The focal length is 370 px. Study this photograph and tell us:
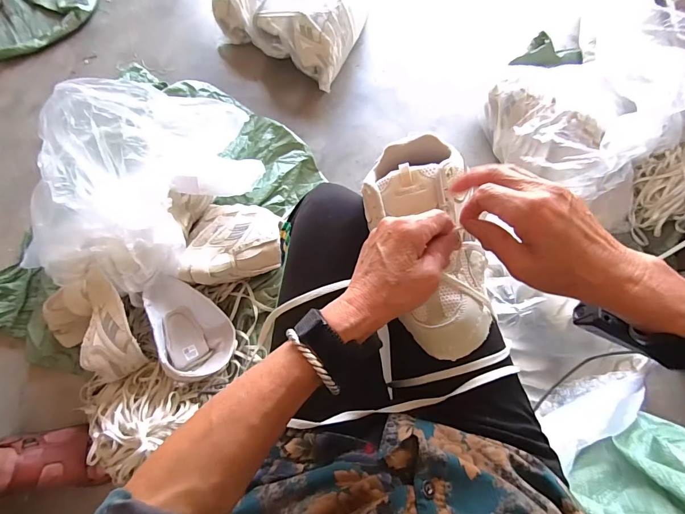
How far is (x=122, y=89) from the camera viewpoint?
2.160 feet

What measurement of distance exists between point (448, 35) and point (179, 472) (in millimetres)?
1369

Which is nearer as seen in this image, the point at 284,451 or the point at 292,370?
the point at 292,370

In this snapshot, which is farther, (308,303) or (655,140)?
(655,140)

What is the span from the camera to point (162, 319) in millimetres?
777

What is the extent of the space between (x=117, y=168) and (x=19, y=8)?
3.942ft

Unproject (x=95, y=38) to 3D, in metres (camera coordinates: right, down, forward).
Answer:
(-0.854, -0.753, 1.264)

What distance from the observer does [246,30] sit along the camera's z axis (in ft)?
3.646

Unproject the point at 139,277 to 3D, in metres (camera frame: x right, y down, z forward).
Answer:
(-0.402, 0.040, 0.726)

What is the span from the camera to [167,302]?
0.794 metres

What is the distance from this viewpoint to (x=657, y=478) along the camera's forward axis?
19.08 inches

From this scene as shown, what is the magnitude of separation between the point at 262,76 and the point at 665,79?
1.032 metres

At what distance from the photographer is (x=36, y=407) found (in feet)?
2.976

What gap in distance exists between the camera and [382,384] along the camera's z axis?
1.499 ft

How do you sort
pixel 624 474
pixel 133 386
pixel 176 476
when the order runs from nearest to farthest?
pixel 176 476, pixel 624 474, pixel 133 386

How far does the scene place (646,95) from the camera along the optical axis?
788 mm

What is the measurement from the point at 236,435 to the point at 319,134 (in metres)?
0.928

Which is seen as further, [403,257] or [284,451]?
[284,451]

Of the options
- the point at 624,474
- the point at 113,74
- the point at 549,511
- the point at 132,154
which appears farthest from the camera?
the point at 113,74

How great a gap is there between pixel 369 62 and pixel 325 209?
920mm

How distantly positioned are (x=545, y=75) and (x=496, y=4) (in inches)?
20.05

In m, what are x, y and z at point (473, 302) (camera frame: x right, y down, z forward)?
(0.135, 0.047, 0.379)

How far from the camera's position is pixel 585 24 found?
1.065 metres
